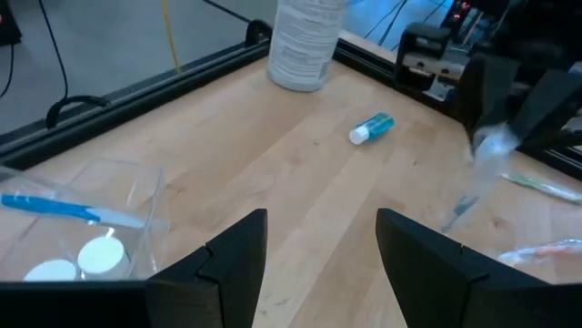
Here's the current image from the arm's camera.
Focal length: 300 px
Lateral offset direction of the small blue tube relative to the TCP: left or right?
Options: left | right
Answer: right
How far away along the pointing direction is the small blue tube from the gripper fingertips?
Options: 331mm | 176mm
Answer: 331mm
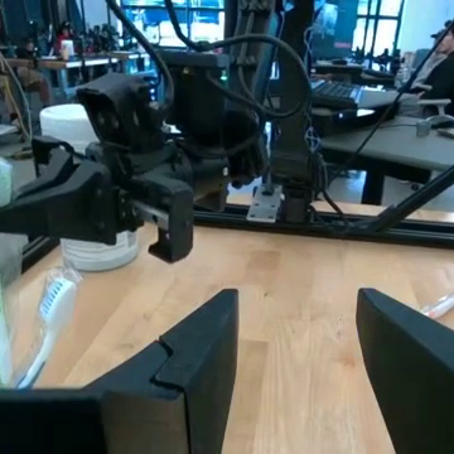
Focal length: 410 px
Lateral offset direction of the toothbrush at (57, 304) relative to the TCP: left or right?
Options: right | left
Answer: left
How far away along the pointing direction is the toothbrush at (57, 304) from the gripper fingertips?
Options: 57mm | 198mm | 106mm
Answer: 106mm
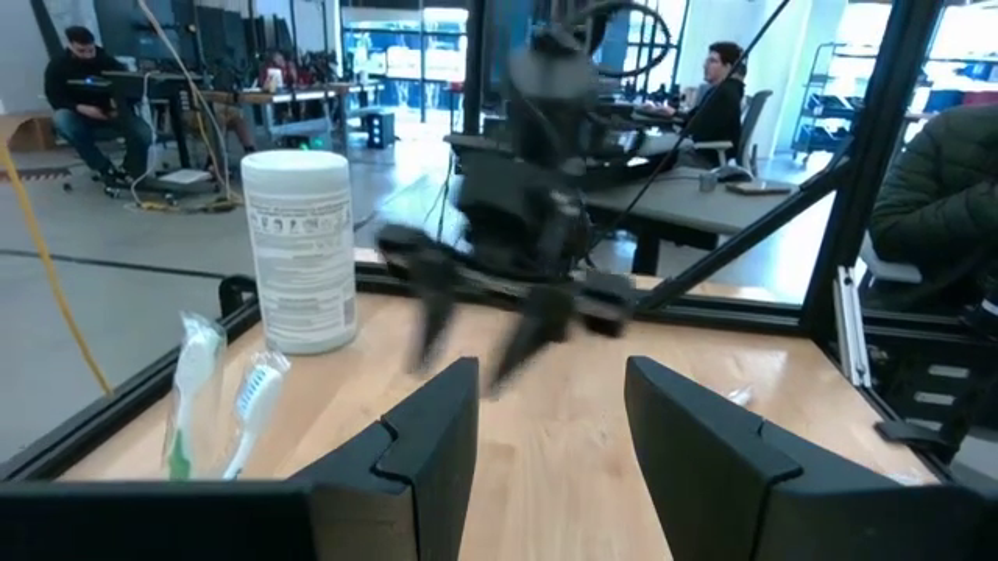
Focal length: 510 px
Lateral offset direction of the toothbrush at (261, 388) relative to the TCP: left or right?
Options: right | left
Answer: left
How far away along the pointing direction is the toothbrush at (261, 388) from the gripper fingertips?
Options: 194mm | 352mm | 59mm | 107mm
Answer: 107mm
